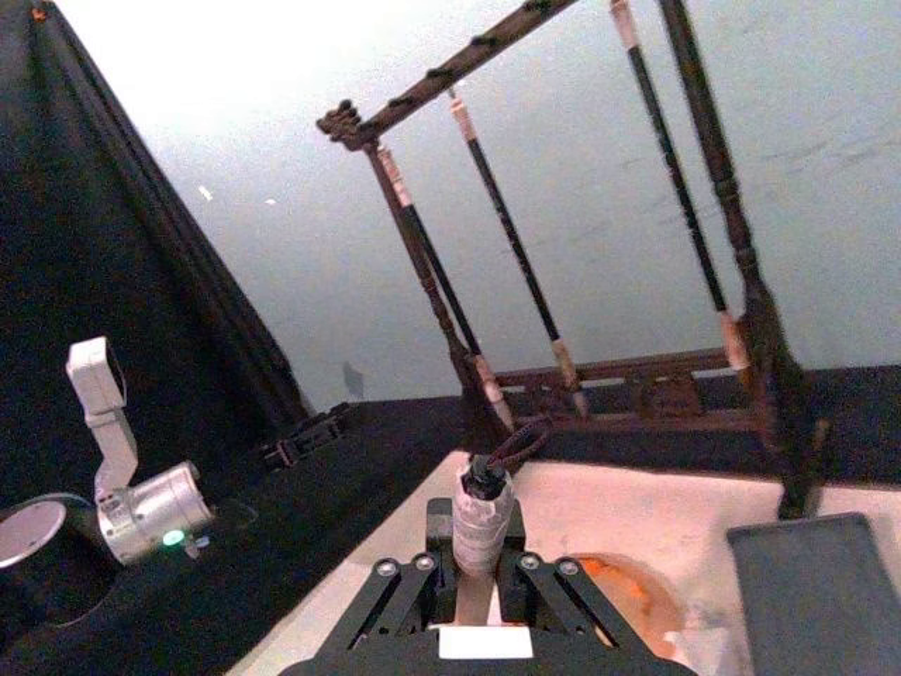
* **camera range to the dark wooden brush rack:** 15 inches
